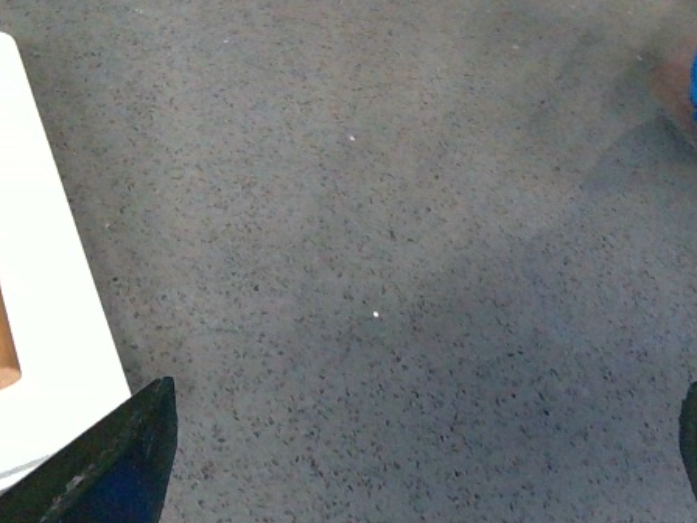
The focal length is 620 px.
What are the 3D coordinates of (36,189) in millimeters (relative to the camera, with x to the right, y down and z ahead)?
(-152, -35, 307)

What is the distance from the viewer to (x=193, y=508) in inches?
9.68

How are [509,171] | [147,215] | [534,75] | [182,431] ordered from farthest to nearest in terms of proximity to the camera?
[534,75] > [509,171] > [147,215] > [182,431]

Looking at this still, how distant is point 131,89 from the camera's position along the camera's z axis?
0.36m

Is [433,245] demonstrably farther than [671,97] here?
No

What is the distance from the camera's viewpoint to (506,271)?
0.35 metres

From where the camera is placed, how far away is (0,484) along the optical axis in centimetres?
23.5

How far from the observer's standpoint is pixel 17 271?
28.1 centimetres

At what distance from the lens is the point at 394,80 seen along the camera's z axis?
1.364 feet

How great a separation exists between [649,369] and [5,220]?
334 millimetres

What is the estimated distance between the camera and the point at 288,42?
413mm

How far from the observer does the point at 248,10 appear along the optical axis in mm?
424

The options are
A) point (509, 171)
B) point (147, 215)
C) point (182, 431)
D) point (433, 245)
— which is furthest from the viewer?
point (509, 171)

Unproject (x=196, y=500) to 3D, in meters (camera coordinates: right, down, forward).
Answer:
(-0.061, 0.096, 0.248)

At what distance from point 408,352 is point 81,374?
148 mm

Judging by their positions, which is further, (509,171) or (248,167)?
(509,171)

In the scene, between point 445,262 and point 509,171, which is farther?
point 509,171

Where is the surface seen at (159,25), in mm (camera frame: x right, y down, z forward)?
(-119, -148, 396)

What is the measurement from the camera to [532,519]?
0.885ft

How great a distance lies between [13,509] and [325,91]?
354 millimetres

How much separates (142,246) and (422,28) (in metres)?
0.27

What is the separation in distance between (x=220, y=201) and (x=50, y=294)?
95 mm

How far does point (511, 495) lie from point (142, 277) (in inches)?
7.79
